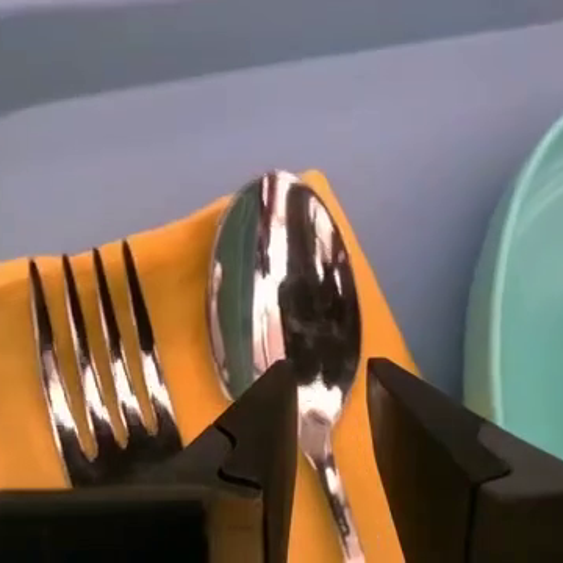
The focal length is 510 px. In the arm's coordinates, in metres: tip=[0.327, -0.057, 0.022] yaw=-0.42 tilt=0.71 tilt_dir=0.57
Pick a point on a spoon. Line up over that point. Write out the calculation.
Spoon: pixel (285, 305)
Spot straight below the gripper: (273, 381)
Offset right in the picture ≈ -0.005 m (measured in the arm's xy plane; from this camera angle, the point appears right of the landing spot)
Offset up in the picture ≈ 0.016 m
Picture right, in the arm's axes = (cos(yaw), sin(yaw)) = (cos(-0.42), sin(-0.42)) = (0.913, -0.408)
Picture up, in the arm's axes = (-sin(yaw), cos(yaw)) = (0.408, 0.913)
Move = offset right × picture right + offset up × picture up = -0.005 × (0.913, -0.408) + 0.016 × (0.408, 0.913) = (0.002, 0.017) m
New position = tip + move = (0.327, -0.057) + (0.002, 0.017) = (0.329, -0.040) m
Distance to move = √(0.002² + 0.017²) = 0.017 m
Lined up already (within 0.02 m)? 0.017 < 0.02, so yes
